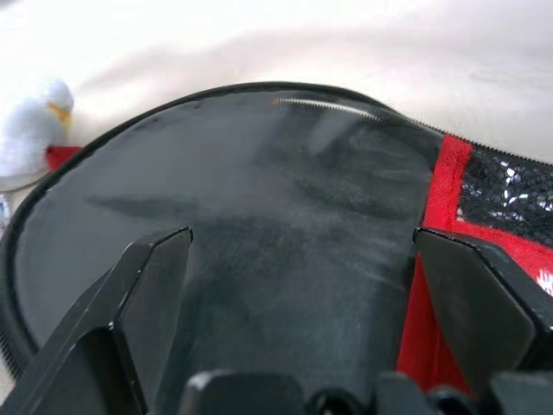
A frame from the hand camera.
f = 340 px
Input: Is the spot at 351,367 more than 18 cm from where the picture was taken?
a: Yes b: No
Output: b
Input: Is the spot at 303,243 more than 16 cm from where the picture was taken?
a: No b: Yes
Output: a
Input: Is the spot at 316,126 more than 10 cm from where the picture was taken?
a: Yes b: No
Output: a
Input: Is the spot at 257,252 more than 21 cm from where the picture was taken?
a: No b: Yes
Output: a
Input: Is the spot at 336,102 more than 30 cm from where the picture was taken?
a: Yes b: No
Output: b
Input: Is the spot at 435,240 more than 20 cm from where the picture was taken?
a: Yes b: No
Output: b
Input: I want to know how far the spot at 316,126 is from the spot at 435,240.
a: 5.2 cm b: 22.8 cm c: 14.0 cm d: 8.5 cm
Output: d
